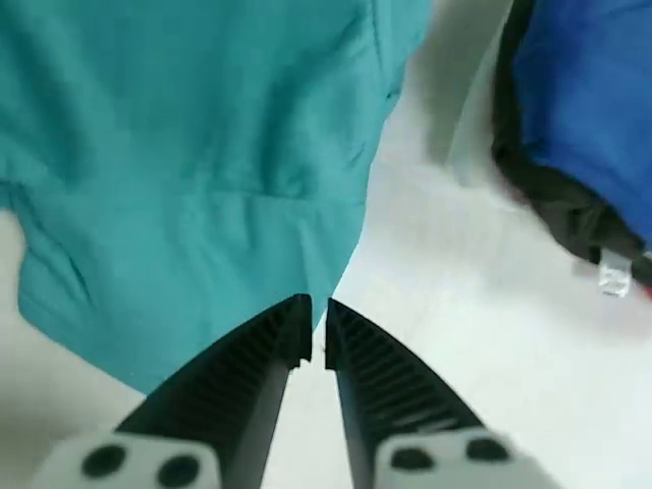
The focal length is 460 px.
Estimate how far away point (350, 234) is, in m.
0.222
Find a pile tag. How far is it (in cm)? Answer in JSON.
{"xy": [613, 276], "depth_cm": 21.1}
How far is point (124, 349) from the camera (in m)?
0.215
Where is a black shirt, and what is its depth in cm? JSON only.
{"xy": [565, 209], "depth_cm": 16.7}
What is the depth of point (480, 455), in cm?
7.5
